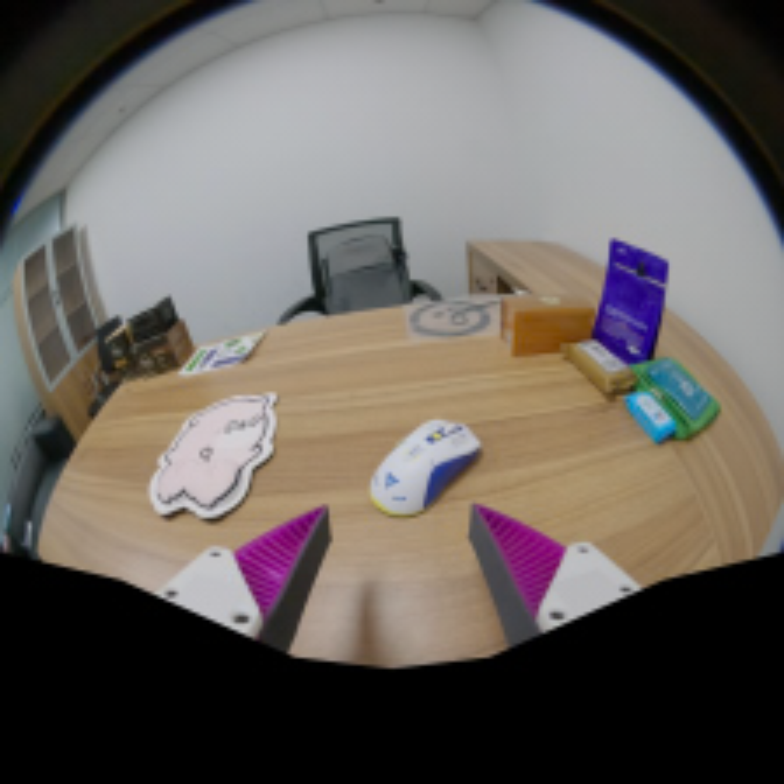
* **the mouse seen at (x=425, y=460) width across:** 5.9 cm
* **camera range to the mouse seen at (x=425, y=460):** 26.9 cm
